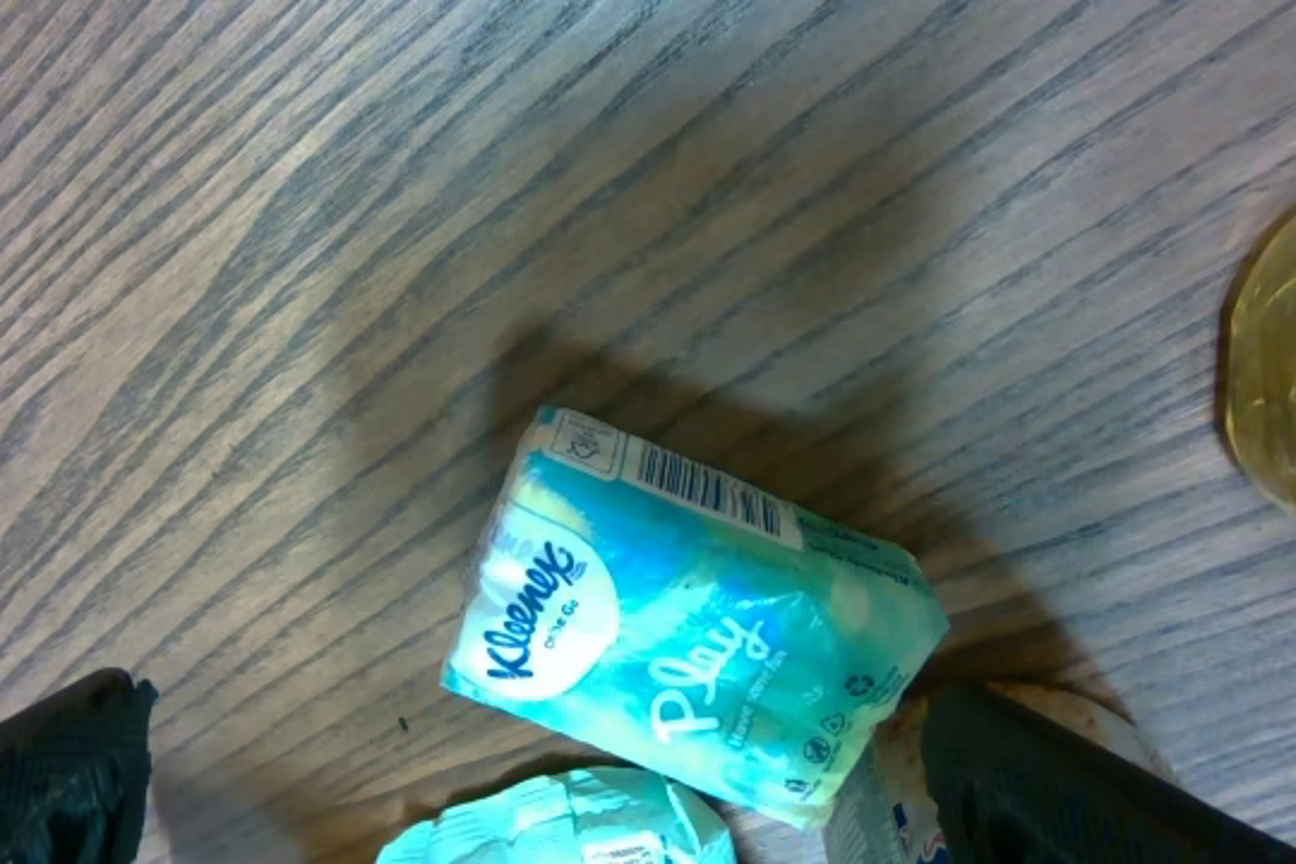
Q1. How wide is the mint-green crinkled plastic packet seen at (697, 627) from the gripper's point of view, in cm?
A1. Around 7.4 centimeters, I'd say.

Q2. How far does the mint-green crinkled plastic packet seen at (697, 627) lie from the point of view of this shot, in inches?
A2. Estimated at 5.0 inches.

